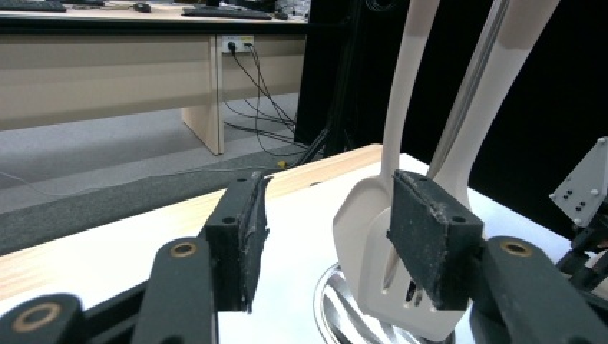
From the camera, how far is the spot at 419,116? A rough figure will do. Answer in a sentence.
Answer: That's 1.31 m.
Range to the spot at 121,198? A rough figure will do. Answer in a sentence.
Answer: The spot at 121,198 sits about 1.36 m away.
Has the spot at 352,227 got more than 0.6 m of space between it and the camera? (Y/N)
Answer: N
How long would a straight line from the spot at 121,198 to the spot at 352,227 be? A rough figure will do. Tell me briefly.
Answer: roughly 1.37 m
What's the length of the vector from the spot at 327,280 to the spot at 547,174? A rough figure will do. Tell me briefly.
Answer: Looks like 1.04 m.
